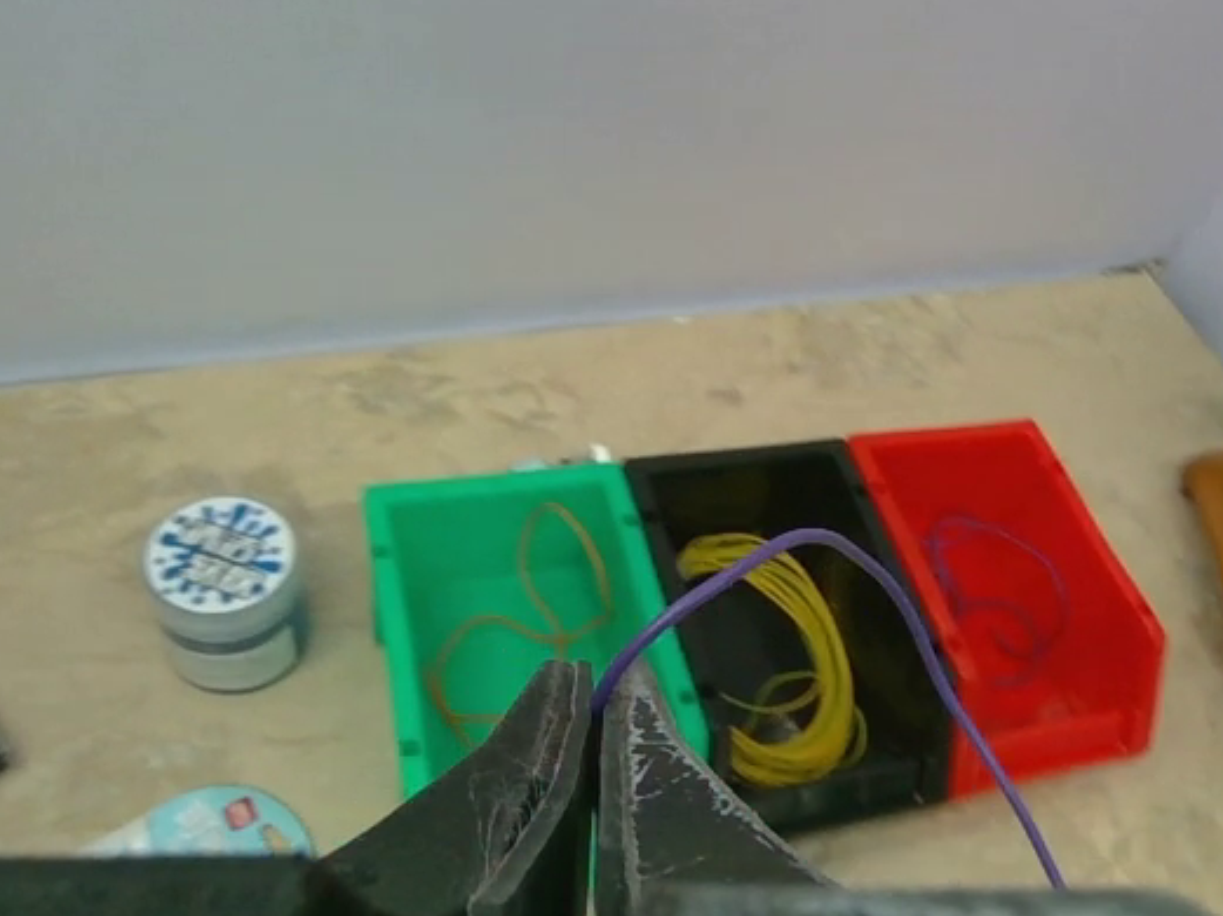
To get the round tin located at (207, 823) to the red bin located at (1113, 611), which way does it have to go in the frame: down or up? up
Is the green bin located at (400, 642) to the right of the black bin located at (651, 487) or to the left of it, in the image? left
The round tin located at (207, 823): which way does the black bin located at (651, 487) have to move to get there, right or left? left
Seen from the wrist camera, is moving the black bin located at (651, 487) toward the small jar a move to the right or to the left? left
